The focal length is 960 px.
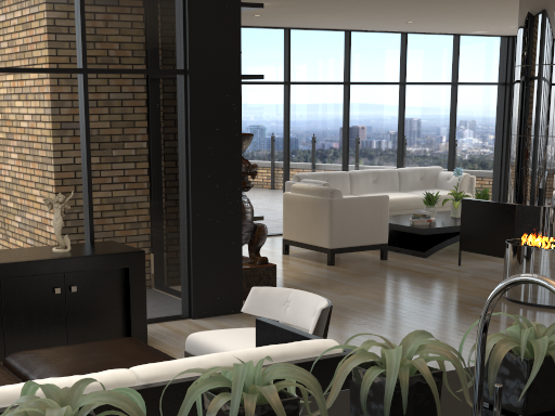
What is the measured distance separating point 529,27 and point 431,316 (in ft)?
8.49

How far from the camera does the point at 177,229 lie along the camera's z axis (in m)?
7.98

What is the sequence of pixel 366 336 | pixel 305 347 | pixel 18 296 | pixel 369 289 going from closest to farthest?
pixel 305 347 → pixel 18 296 → pixel 366 336 → pixel 369 289

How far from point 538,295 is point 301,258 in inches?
134

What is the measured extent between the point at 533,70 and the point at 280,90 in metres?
5.12

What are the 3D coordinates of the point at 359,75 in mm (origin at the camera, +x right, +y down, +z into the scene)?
(1131, -1823, 13740)

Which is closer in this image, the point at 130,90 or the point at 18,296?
the point at 18,296

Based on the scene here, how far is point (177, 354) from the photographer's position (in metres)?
6.87

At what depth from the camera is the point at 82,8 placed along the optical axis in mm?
7340

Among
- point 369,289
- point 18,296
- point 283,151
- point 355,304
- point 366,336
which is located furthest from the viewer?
point 283,151

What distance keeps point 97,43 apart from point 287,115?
19.1 ft

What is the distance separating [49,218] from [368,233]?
453 cm

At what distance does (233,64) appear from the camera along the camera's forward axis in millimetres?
8018

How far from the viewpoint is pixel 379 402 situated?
205 centimetres

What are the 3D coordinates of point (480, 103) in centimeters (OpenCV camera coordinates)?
(308, -156, 1500)

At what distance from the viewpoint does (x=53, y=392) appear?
68.7 inches

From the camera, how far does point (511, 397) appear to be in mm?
2243

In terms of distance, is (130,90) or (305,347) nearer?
(305,347)

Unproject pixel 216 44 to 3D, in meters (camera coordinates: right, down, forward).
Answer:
(-0.50, -1.30, 7.92)

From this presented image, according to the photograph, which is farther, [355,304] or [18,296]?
[355,304]

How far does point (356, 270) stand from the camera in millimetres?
10443

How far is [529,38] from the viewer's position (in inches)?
334

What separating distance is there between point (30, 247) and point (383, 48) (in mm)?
7968
